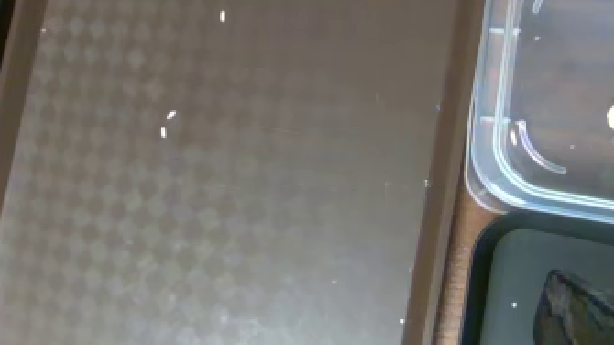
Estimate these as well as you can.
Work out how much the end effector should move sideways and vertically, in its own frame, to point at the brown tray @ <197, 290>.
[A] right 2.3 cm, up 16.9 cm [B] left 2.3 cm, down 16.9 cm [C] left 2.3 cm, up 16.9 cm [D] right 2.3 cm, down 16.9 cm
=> B
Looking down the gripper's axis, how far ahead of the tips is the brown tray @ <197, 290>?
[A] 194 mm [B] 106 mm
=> A
